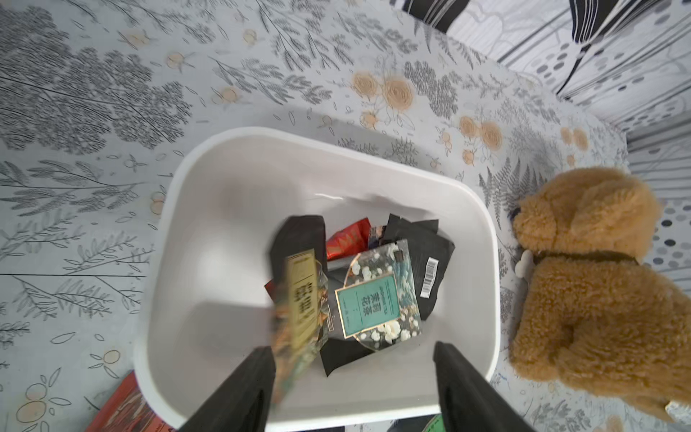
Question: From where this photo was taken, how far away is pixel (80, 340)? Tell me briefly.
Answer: Around 16.0 centimetres.

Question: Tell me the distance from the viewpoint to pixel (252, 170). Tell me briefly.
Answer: It's about 18.7 centimetres away.

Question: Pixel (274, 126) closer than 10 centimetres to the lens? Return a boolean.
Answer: False

